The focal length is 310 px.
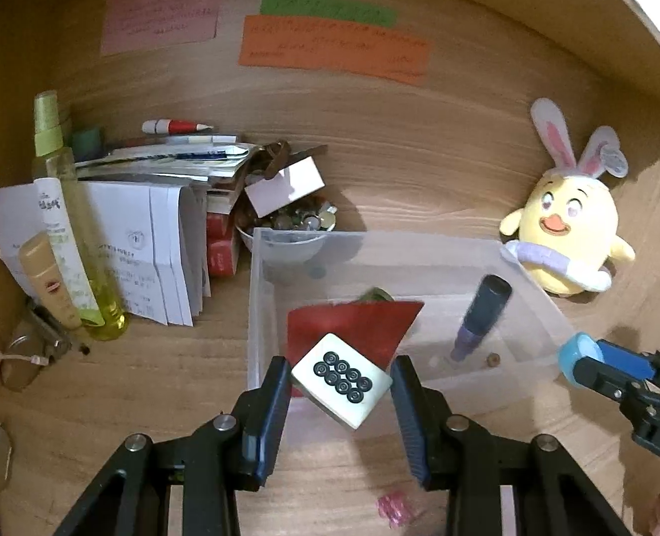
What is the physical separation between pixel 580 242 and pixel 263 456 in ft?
1.340

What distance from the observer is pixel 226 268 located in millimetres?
294

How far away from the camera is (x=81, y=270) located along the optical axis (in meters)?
0.183

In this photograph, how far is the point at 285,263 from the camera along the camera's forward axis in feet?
0.893

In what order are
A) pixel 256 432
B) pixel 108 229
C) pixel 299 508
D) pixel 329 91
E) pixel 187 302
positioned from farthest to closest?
pixel 329 91, pixel 187 302, pixel 108 229, pixel 299 508, pixel 256 432

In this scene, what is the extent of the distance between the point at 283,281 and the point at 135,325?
0.504ft

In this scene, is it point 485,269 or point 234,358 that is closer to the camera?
point 234,358

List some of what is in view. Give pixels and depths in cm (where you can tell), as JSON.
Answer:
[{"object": "spray bottle", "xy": [68, 215]}, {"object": "red envelope", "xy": [352, 332]}, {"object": "cream mahjong tile", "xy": [341, 387], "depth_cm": 10.9}, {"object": "dark purple-based bottle", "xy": [482, 314], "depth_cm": 20.9}, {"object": "clear plastic bin", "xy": [263, 284]}]

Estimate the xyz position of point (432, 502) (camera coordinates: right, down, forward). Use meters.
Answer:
(0.068, 0.156, 0.152)

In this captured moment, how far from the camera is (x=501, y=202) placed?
0.414 meters

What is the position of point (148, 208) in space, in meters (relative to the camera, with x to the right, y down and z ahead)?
(-0.129, -0.044, 0.188)

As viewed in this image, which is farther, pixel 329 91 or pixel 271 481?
pixel 329 91

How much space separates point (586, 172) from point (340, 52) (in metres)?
0.360

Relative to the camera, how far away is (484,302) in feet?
0.672

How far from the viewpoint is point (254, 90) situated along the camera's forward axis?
29.0 centimetres

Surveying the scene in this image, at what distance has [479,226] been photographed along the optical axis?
1.429 feet

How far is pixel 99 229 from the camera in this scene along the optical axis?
194 mm

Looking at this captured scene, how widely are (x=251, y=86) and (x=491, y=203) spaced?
369mm
